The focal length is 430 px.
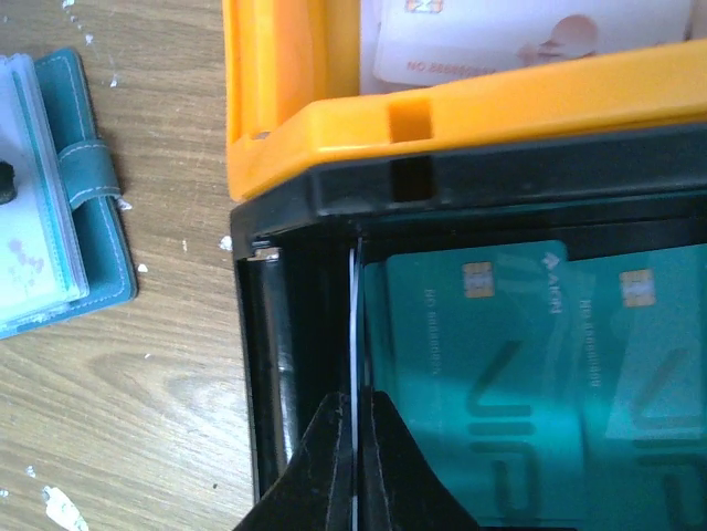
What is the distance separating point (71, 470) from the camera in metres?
0.180

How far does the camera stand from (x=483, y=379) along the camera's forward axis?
127mm

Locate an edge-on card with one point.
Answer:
[354,321]

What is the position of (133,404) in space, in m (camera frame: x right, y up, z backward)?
(-0.089, -0.055, -0.173)

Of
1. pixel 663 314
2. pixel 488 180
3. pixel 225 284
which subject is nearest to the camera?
pixel 488 180

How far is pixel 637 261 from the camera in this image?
12.1cm

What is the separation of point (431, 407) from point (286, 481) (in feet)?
0.257

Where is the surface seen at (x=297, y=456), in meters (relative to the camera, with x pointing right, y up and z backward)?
(-0.009, -0.029, -0.066)

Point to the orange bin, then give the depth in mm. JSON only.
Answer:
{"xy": [333, 111], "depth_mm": 72}

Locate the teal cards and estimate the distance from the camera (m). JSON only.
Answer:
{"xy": [497, 366], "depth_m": 0.126}

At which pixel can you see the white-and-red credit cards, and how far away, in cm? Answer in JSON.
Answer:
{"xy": [530, 33], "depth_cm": 13.0}

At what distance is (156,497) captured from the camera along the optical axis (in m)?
0.172

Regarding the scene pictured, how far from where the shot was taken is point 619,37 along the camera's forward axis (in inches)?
4.90

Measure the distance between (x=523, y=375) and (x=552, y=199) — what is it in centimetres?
7.2

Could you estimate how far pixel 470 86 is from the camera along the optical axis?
7.0 cm

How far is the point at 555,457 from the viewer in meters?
0.125

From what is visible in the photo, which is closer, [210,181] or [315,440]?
[315,440]

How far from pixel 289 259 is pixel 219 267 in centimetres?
7.0

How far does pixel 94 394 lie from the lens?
0.176 meters

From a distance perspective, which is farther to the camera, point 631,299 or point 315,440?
point 631,299
